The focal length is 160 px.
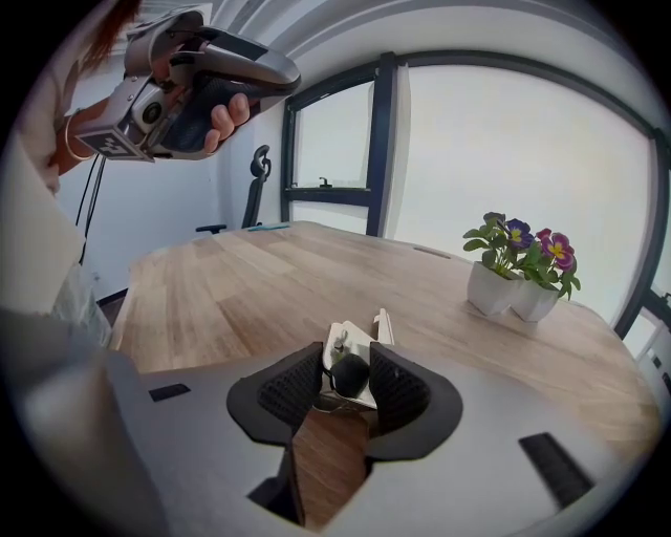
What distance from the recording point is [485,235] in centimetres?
17.8

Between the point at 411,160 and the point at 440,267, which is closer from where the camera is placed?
the point at 440,267

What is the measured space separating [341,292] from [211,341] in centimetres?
18.4

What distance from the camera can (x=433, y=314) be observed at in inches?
8.01

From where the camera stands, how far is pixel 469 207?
62.1 centimetres

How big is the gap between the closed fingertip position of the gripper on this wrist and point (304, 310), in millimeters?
100

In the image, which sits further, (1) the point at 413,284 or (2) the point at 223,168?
(2) the point at 223,168

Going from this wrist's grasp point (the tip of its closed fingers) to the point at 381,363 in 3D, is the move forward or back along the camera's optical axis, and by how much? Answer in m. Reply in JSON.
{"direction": "back", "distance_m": 0.025}

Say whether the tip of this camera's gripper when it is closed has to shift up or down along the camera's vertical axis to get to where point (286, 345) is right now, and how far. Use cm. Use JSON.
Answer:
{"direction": "down", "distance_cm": 2.8}

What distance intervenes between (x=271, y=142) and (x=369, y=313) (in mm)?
1504

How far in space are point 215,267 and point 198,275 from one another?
0.129 feet

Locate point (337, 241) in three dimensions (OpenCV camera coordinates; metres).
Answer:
(-0.013, -0.079, 0.493)

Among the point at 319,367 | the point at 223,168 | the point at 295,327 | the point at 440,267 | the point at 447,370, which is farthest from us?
the point at 223,168

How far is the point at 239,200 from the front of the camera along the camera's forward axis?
1.38 m

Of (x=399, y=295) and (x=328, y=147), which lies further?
(x=328, y=147)

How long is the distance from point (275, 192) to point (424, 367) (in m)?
1.50

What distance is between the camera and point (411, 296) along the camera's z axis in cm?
24.3

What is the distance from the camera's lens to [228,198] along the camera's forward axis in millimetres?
1454

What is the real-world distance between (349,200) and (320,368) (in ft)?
3.30

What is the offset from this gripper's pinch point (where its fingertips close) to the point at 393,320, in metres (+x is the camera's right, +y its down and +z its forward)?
(0.074, 0.016, 0.085)

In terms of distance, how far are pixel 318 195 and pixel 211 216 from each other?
1.26 metres

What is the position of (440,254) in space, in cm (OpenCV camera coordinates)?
(31.9, -4.0, 45.7)

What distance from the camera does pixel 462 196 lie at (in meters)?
0.62

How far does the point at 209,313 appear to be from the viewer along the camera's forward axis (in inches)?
6.70

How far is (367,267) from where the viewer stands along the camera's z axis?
331 mm

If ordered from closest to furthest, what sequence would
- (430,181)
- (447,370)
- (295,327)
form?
1. (447,370)
2. (295,327)
3. (430,181)

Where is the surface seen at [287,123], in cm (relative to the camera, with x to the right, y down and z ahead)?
(-45.3, -122.0, 102.9)
